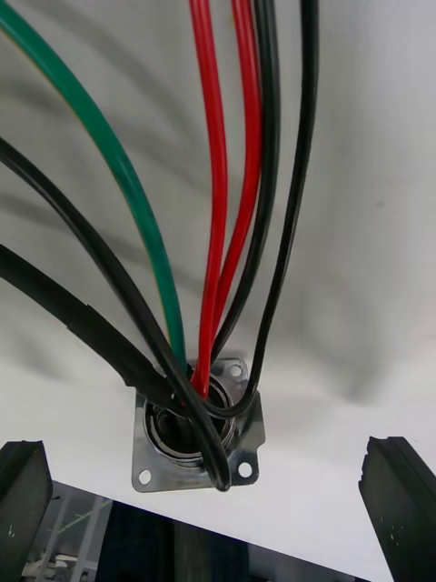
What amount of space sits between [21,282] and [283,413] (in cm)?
8.6

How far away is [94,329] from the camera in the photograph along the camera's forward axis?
2.63 inches

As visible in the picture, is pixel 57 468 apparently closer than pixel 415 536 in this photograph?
No

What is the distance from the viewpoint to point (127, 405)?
0.117 metres

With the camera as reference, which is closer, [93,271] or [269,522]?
[93,271]

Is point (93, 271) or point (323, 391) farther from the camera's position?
point (323, 391)

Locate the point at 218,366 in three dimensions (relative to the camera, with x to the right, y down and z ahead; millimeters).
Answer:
(1, 20, 96)

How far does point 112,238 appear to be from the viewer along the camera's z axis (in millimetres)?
75

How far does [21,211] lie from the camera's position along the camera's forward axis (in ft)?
0.232

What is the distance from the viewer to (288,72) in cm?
5.2

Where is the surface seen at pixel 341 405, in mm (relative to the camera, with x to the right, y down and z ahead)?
(38, 35, 108)

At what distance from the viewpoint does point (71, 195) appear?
6.9 cm

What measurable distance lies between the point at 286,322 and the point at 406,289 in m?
0.027

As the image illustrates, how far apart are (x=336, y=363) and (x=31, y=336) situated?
0.082 m

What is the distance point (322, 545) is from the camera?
0.211 meters

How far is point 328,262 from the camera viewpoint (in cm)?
7.2

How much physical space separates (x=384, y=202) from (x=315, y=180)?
0.043 feet
